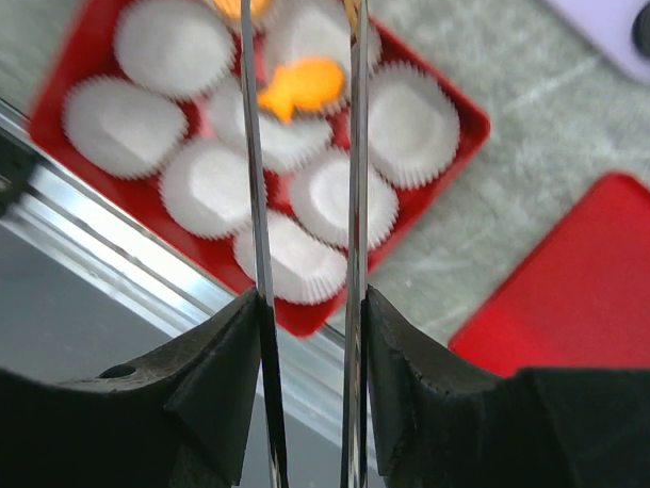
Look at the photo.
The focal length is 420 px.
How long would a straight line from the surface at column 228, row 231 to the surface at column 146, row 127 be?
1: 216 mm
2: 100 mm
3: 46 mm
2: 100 mm
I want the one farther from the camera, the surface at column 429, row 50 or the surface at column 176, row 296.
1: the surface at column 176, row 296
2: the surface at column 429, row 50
1: the surface at column 176, row 296
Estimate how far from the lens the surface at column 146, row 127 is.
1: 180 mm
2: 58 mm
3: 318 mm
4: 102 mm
3: 318 mm
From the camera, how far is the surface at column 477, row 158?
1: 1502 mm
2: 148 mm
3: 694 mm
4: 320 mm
4: 320 mm
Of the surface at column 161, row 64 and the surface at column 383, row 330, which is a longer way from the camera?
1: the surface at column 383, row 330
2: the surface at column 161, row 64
2: the surface at column 161, row 64
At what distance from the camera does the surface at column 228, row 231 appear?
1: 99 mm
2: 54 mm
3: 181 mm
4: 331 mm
4: 331 mm
